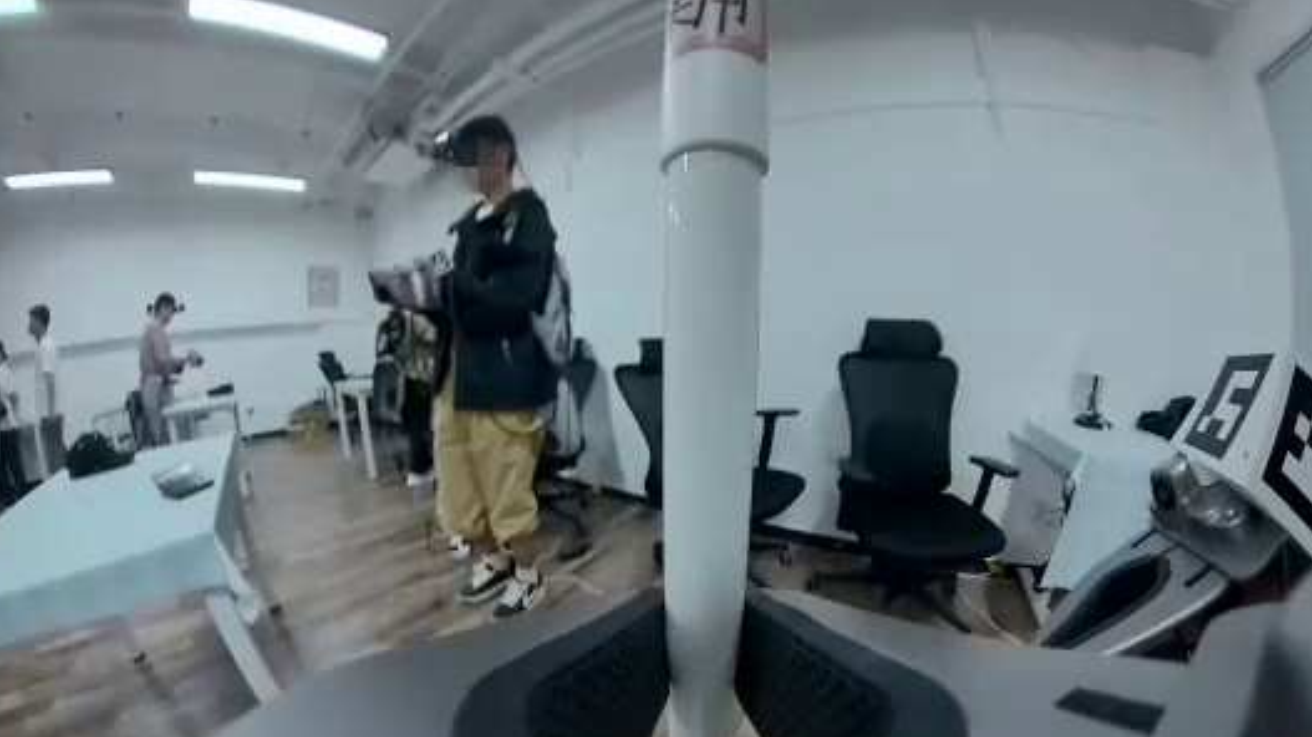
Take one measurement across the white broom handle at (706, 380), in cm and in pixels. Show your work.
Real size ≈ 1.8 cm
Opposite edges: (665, 380), (755, 380)
Size in pixels = 755 - 665 = 90 px
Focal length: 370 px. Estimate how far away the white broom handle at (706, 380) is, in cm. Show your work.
Depth = focal length * real size / size in pixels = 370 * 1.8 / 90 = 7.4 cm
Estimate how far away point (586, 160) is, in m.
2.183
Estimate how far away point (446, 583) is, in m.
1.398
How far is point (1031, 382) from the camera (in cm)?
127.5
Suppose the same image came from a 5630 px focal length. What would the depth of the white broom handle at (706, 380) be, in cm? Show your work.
Depth = focal length * real size / size in pixels = 5630 * 1.8 / 90 = 112.6 cm
